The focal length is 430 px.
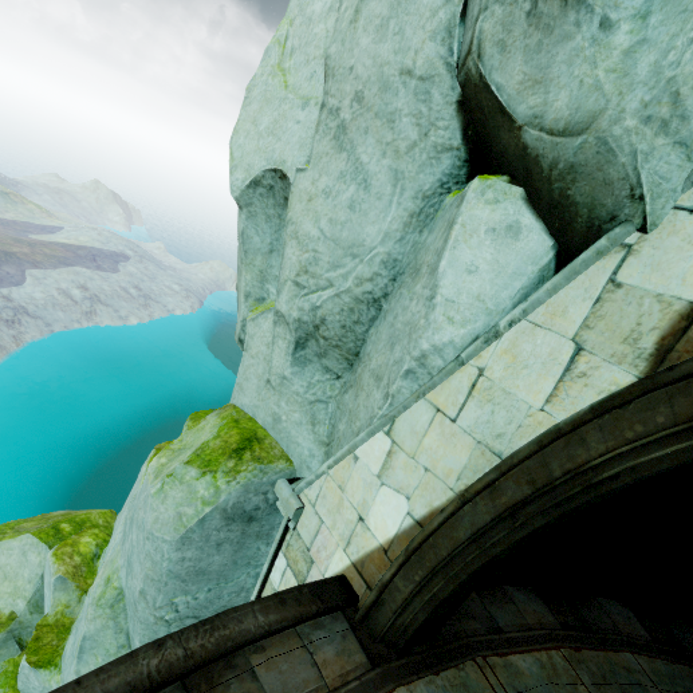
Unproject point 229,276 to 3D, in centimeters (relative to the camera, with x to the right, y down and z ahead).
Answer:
(-1922, -1119, 7125)

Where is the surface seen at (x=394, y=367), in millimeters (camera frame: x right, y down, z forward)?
(387, 185, 3452)

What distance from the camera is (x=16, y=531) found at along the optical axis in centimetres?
961

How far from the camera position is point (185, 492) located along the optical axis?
491 cm

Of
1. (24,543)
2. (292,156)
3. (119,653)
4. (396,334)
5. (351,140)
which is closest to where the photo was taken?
(396,334)

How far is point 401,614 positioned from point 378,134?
12.8 ft

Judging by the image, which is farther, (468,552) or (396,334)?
(396,334)

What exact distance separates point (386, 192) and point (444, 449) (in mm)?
2248

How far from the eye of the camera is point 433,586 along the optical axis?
3.01m

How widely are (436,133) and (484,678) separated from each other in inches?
173

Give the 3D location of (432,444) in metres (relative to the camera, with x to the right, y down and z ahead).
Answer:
(0.64, 0.74, 3.16)

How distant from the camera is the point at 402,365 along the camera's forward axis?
131 inches

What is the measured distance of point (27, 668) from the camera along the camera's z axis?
6.20 m

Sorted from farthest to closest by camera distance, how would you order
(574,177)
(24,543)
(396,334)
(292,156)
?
(24,543) → (292,156) → (396,334) → (574,177)

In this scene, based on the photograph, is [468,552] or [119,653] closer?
[468,552]

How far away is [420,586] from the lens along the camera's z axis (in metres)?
2.99

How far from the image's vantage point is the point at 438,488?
10.0 feet

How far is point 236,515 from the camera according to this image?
5.07 m

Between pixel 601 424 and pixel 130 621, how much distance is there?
21.4 feet

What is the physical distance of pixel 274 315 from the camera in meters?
5.08

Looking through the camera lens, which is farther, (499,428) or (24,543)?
(24,543)

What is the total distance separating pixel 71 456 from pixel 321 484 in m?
30.3

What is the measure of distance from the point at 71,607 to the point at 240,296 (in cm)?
616
